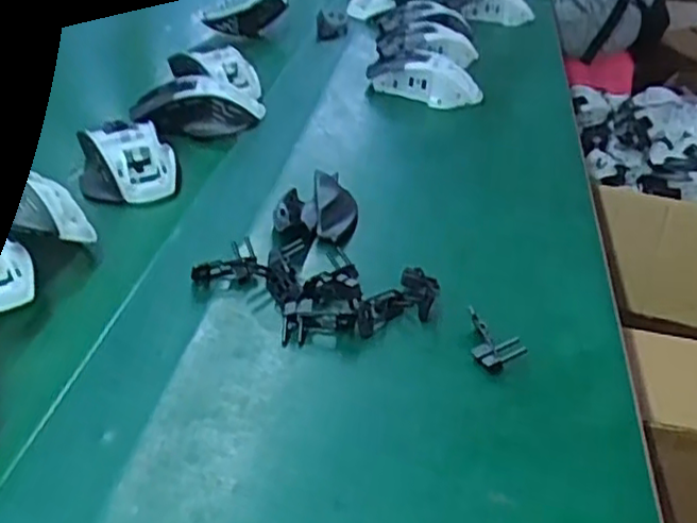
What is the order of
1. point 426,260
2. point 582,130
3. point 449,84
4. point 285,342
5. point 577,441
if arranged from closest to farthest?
point 577,441 < point 285,342 < point 426,260 < point 449,84 < point 582,130

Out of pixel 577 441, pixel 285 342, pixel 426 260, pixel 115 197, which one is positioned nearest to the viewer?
pixel 577 441

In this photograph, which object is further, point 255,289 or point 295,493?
point 255,289

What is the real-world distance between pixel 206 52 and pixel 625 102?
83.5 centimetres

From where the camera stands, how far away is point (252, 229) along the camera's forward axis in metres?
0.504

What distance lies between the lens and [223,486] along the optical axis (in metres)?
0.342

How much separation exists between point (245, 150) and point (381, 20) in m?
0.314

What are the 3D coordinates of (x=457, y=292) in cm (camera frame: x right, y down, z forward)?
(6.8, 2.0, 46.7)

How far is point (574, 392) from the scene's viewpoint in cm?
41.2

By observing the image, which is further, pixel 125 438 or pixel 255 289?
pixel 255 289

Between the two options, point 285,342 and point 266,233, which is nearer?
point 285,342

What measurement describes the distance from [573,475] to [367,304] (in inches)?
5.70

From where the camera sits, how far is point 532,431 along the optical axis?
0.385 metres

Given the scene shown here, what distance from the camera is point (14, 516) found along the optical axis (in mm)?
320

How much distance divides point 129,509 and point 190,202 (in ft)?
0.893

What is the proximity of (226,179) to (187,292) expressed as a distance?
15.1cm

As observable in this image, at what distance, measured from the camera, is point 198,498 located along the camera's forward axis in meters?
0.335

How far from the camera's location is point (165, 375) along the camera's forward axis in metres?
0.394

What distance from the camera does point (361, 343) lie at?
429 mm

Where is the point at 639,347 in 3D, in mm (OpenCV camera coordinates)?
(356, 105, 909)

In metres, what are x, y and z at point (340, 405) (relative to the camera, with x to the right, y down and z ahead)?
(-0.004, 0.076, 0.391)

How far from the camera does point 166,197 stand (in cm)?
54.9
